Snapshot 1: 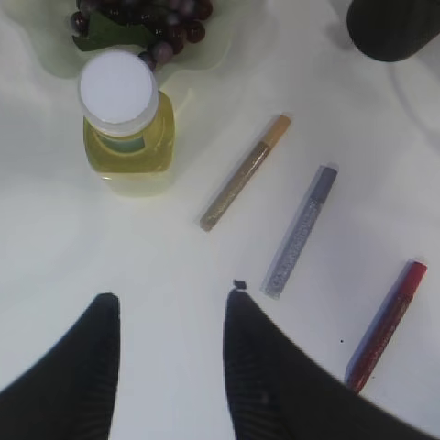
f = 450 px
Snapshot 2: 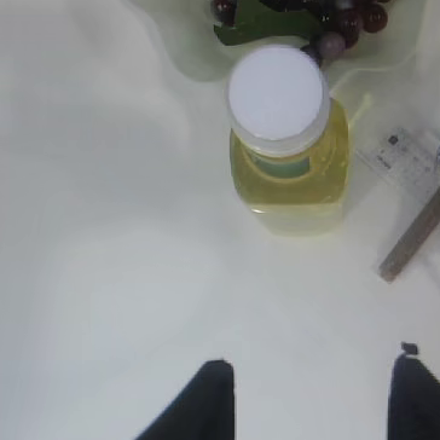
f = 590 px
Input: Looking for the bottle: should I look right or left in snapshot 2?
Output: right
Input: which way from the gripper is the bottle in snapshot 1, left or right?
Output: left
